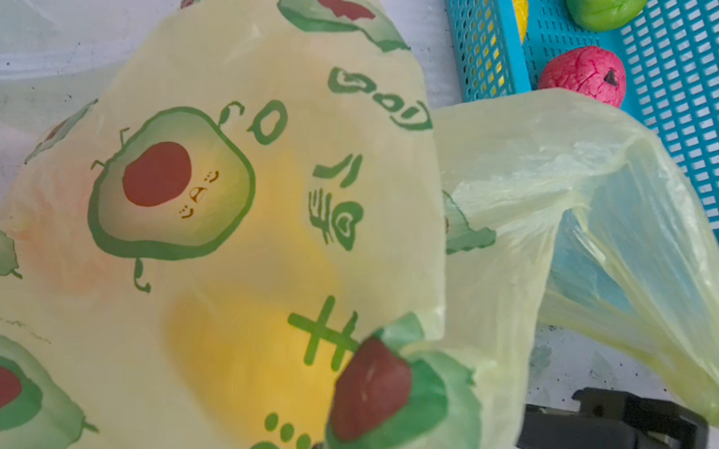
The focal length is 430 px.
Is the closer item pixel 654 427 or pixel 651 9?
pixel 654 427

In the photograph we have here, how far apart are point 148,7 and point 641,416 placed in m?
0.388

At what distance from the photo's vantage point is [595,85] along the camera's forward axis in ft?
1.210

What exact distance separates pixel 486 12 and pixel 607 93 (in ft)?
0.406

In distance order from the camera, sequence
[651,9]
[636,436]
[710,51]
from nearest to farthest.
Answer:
[636,436]
[710,51]
[651,9]

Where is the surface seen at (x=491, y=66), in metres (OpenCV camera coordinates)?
(0.100, -0.114, 0.339)

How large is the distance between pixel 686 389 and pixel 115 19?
0.404 meters

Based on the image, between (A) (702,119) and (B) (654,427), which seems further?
(A) (702,119)

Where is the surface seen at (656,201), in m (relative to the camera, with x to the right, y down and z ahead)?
(0.107, -0.008, 0.163)

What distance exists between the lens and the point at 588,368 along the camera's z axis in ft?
1.256

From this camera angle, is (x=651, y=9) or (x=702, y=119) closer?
(x=702, y=119)

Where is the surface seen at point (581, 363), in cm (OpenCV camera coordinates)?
(18.8, 11.1, 38.2)

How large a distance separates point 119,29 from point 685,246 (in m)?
0.365

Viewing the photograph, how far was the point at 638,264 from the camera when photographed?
176 millimetres

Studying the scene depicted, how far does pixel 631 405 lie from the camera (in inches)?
7.33

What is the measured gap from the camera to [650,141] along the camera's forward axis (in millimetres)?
157

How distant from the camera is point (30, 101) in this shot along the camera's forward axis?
28.3 centimetres

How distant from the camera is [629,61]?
464mm

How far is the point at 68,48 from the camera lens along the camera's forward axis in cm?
29.9

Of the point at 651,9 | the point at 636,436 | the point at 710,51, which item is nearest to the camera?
the point at 636,436

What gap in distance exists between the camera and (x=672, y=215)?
0.163 meters

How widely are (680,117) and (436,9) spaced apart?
0.252 m
